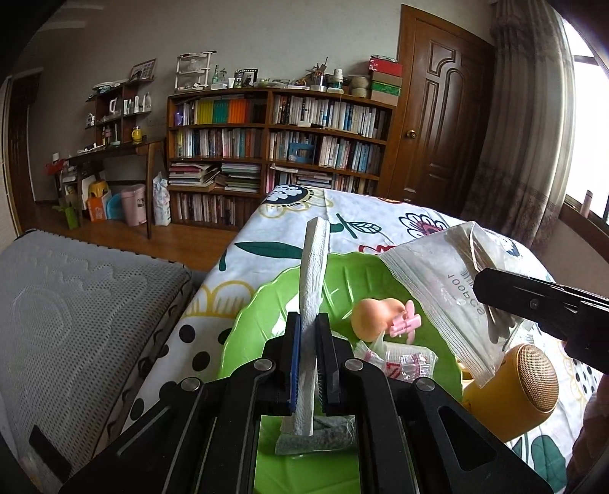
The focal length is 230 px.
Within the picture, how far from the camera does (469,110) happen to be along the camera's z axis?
124.8 centimetres

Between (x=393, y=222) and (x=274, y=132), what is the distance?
1.308 m

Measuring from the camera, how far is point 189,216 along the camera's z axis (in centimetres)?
176.8

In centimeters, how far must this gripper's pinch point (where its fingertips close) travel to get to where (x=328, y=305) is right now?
10.0

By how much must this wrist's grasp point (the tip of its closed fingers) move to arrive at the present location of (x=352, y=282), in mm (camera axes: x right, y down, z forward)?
(50, -8, 113)

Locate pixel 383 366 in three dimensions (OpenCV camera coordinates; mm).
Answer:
(51, 71, 136)

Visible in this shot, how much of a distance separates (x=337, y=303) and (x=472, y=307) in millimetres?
147

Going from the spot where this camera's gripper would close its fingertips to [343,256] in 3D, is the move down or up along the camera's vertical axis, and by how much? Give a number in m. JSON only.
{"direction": "up", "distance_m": 0.036}

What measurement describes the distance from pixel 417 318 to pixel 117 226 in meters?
2.326

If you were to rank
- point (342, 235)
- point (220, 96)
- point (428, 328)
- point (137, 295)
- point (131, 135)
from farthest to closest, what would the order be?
point (131, 135) > point (220, 96) > point (137, 295) > point (342, 235) > point (428, 328)

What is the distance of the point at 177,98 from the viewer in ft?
4.070

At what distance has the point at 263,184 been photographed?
155.8 centimetres

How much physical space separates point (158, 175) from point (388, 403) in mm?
2009

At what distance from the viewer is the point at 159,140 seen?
1343mm

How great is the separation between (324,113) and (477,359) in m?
1.587

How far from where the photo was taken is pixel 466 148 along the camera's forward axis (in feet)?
4.679

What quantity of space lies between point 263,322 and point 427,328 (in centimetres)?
14.8

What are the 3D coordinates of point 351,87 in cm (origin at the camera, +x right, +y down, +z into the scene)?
(31.6, -115.1, 125.9)

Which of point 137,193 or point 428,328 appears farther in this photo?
point 137,193

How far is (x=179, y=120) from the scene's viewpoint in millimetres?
1356

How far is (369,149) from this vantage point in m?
1.421

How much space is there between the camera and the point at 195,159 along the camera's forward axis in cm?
150.3

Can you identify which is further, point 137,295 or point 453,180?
point 453,180

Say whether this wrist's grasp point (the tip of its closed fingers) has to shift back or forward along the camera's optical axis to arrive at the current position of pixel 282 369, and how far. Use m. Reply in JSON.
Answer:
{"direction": "back", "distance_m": 0.054}

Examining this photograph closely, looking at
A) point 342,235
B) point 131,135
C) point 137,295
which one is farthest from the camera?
point 131,135

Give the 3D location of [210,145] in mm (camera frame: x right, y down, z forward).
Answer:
(-694, -821, 1478)

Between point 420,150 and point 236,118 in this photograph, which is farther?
point 420,150
